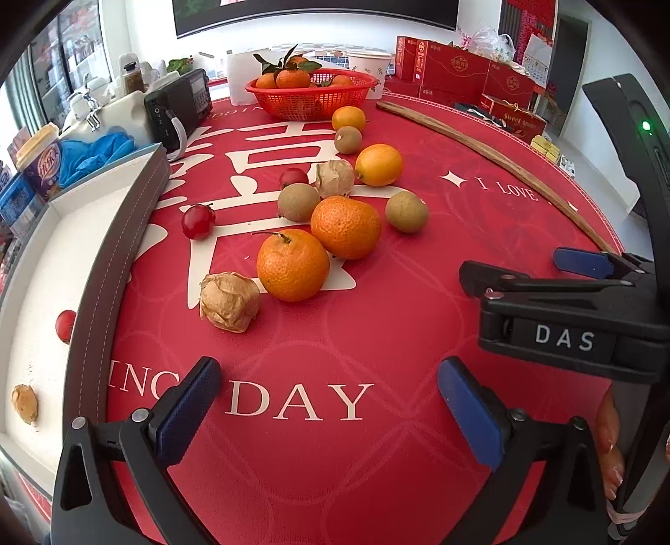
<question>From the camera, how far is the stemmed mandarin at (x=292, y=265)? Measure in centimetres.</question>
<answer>11.1 centimetres.</answer>
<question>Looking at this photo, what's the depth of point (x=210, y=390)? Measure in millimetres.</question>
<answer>96 millimetres.</answer>
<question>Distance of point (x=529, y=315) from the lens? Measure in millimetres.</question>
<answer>69 millimetres.</answer>
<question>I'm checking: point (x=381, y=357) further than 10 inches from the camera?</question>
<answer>Nope.</answer>
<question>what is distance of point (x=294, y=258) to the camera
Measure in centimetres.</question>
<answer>11.1 centimetres.</answer>
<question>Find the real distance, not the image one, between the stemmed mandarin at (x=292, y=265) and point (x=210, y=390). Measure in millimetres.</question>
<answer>66 millimetres.</answer>
